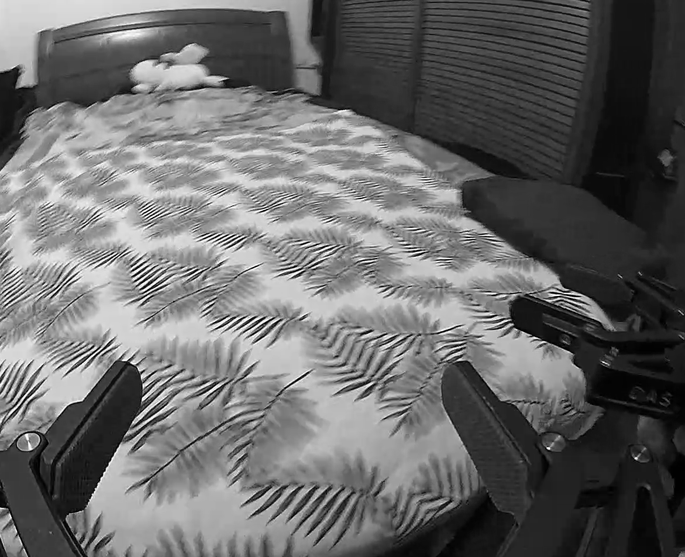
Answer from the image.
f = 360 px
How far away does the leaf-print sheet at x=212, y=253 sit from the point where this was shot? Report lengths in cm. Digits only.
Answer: 43.6
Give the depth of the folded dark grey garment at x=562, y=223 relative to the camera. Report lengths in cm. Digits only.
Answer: 49.9
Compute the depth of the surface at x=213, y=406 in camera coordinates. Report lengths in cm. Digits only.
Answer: 25.5
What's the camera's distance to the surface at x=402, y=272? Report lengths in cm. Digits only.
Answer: 45.1
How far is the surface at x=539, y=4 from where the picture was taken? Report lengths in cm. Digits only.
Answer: 60.8
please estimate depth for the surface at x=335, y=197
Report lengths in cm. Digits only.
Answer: 62.3
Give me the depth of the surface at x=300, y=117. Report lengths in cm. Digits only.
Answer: 111.1
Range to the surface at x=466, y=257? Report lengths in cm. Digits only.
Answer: 50.2
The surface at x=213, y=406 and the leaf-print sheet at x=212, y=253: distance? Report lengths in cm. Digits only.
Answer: 23.3
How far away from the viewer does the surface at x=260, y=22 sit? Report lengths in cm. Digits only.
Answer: 148.5
